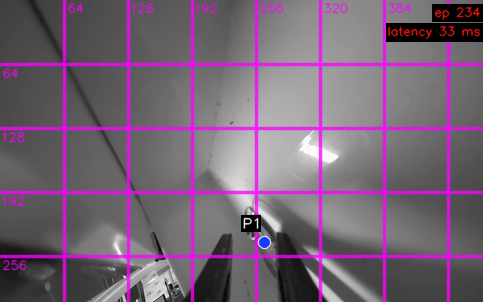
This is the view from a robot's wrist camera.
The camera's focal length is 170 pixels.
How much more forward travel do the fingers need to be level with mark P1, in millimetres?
12 millimeters
